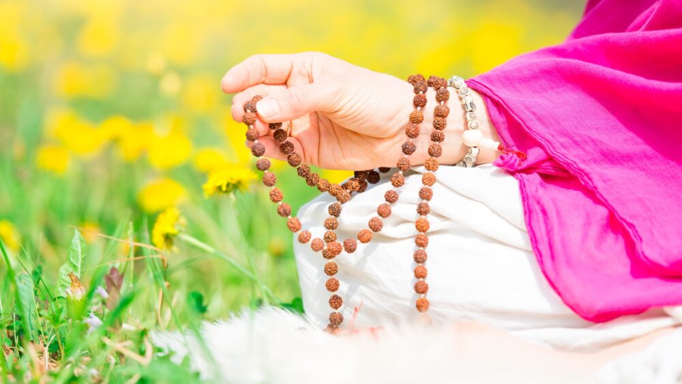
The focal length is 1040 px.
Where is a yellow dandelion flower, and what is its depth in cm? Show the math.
Location: (228, 181)
Edge pixels: (202, 187), (254, 173)
Apparent size = sqrt((254 - 202)^2 + (187 - 173)^2) = 54 px
Actual size ≈ 3.7 cm
Depth = focal length * actual size / apparent size = 1040 * 3.7 / 54 = 71.3 cm
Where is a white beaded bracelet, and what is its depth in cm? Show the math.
Location: (471, 124)
Edge pixels: (457, 76), (473, 165)
Apparent size = sqrt((473 - 457)^2 + (165 - 76)^2) = 90 px
Actual size ≈ 5.9 cm
Depth = focal length * actual size / apparent size = 1040 * 5.9 / 90 = 68.2 cm
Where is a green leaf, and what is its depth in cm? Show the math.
Location: (71, 263)
Edge pixels: (61, 296), (80, 232)
Apparent size = sqrt((80 - 61)^2 + (296 - 232)^2) = 67 px
Actual size ≈ 4.1 cm
Depth = focal length * actual size / apparent size = 1040 * 4.1 / 67 = 63.6 cm
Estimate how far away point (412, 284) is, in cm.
62.3
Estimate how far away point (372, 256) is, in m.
0.638
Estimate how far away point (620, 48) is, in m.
0.645
